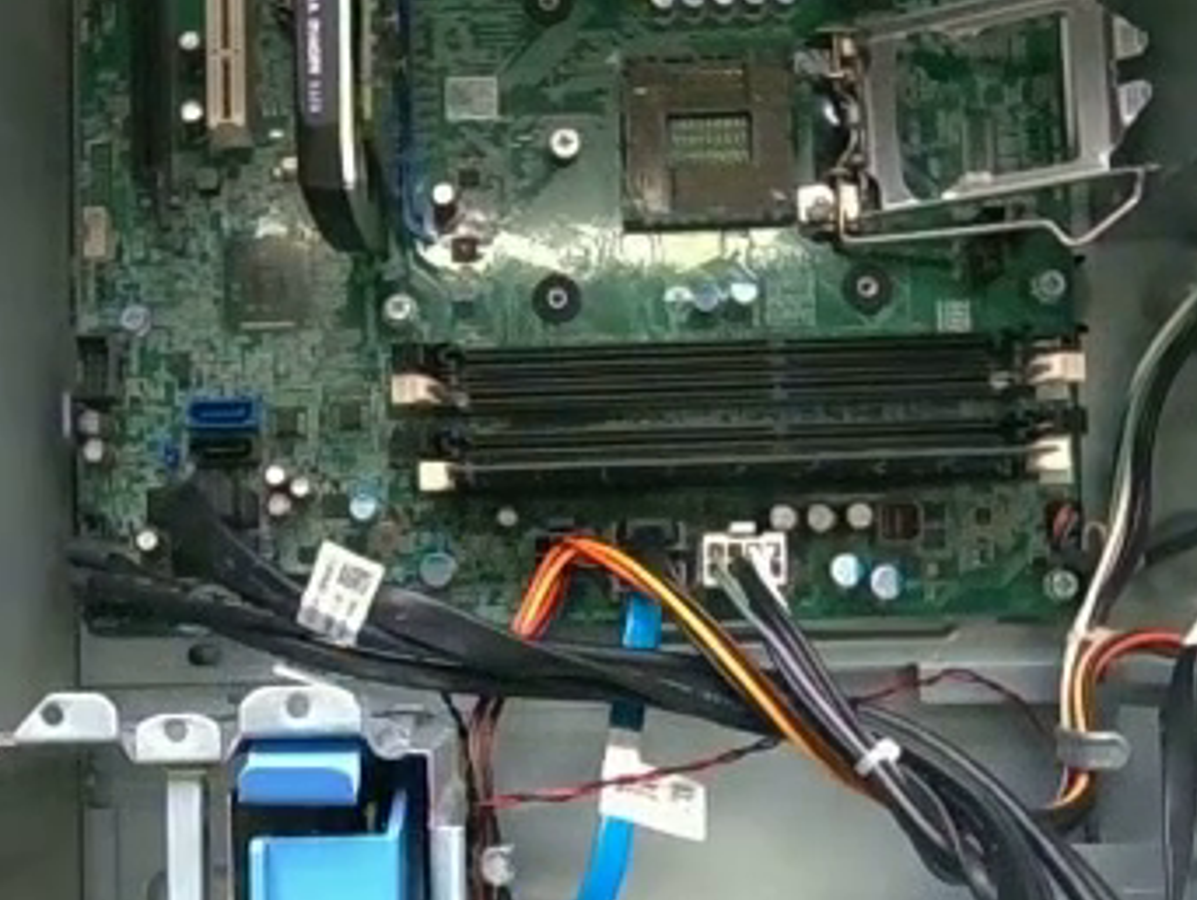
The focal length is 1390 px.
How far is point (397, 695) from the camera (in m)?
0.290
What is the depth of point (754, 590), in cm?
29.7
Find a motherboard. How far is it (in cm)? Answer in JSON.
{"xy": [572, 127], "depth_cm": 34.2}
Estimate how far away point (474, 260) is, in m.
0.340
